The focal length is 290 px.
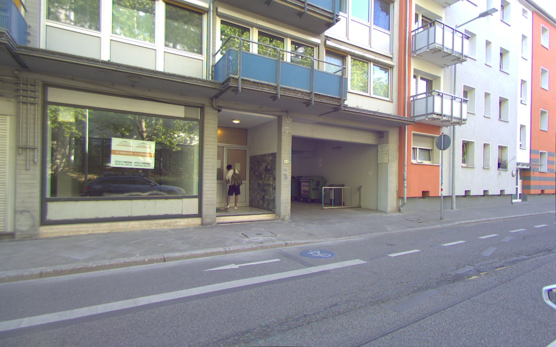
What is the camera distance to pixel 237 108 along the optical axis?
28.4ft

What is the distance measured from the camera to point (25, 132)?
615 centimetres

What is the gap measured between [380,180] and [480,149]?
7.80 metres

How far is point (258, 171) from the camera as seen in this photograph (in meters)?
11.0

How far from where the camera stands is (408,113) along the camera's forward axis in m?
12.5

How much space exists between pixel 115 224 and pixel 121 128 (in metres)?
7.06

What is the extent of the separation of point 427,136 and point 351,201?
4.77 metres

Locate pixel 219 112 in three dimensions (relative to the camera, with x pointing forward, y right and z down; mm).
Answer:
(9134, -1958, -1945)

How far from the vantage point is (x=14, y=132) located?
6083 millimetres

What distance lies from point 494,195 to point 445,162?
5775 mm

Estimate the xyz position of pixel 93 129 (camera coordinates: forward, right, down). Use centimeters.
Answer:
(1325, -866, -205)

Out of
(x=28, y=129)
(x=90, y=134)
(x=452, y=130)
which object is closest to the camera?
(x=28, y=129)

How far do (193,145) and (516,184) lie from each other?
21104mm

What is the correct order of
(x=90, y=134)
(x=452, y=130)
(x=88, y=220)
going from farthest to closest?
(x=90, y=134)
(x=452, y=130)
(x=88, y=220)

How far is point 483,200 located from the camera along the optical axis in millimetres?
16281

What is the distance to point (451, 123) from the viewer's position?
13509mm

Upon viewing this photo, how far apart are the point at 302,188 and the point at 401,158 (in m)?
5.54

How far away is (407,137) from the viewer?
12498 millimetres

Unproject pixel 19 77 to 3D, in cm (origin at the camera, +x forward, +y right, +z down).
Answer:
(615, -562, -203)

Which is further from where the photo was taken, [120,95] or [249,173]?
[249,173]

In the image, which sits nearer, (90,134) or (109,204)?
(109,204)

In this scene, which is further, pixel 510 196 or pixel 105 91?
pixel 510 196

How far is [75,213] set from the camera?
6.76m
